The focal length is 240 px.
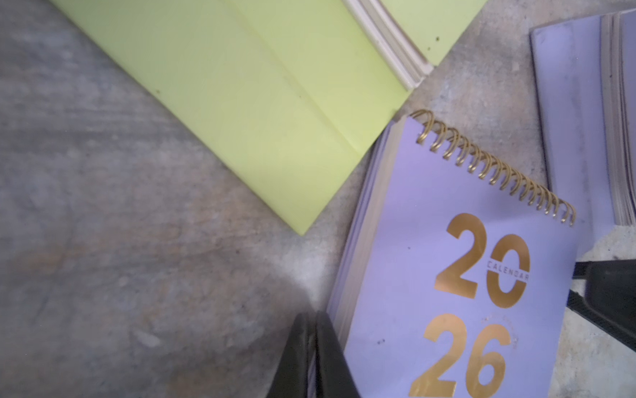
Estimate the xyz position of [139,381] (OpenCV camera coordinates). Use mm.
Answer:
(-57, 54, 78)

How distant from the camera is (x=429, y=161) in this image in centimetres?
10.3

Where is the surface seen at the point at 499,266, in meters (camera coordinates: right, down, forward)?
(0.092, 0.032, 0.126)

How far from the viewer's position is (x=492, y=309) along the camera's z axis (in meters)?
0.12

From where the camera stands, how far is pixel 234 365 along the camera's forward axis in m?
0.09

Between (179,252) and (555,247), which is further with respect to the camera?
(555,247)

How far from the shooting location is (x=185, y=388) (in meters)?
0.08

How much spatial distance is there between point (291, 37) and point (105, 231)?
0.08m

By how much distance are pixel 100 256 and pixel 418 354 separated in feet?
0.41

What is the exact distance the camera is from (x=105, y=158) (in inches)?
2.76

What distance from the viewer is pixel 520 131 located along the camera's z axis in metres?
0.15

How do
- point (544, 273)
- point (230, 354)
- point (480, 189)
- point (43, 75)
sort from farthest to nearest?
point (544, 273) → point (480, 189) → point (230, 354) → point (43, 75)

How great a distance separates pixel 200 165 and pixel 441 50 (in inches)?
3.85

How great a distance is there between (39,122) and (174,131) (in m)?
0.03

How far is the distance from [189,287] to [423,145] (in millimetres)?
101

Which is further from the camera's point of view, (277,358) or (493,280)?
(493,280)

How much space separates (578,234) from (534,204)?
5.3 centimetres

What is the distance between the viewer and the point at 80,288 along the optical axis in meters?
0.07

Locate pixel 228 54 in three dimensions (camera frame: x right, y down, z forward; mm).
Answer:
(-28, -42, 74)

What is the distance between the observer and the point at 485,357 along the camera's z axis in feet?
0.41

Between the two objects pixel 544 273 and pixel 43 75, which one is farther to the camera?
pixel 544 273

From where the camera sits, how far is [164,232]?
0.08m

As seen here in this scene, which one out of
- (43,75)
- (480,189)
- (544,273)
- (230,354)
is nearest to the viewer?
(43,75)
